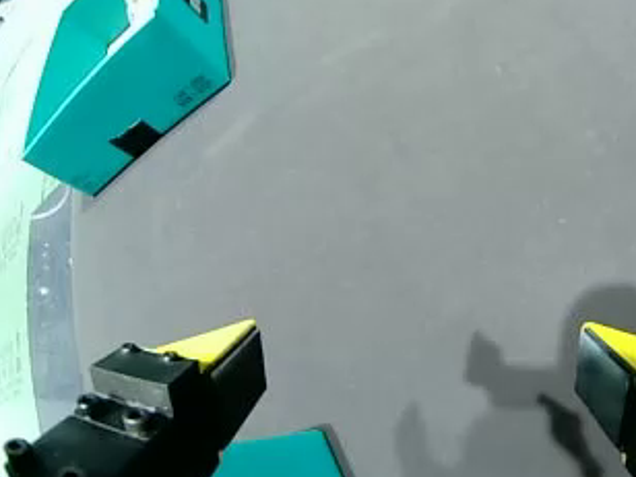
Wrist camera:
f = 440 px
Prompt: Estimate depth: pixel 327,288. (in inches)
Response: I'd estimate 14.4 in.

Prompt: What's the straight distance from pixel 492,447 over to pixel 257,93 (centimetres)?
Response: Straight line: 42.1 cm.

